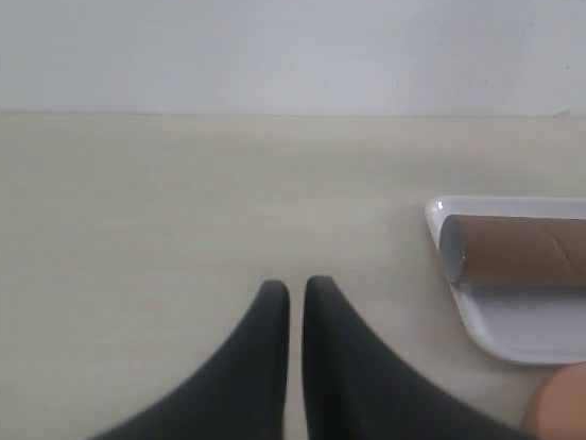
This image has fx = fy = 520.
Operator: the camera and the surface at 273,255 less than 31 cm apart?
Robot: No
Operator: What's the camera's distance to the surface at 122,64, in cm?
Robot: Around 63.6 cm.
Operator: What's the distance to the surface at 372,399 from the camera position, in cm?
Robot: I'd estimate 6.9 cm.
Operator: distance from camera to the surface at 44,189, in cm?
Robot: Around 52.2 cm.
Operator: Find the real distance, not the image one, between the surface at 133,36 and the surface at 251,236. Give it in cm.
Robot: ~31.8 cm
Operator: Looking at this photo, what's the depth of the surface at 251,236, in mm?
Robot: Around 462 mm.
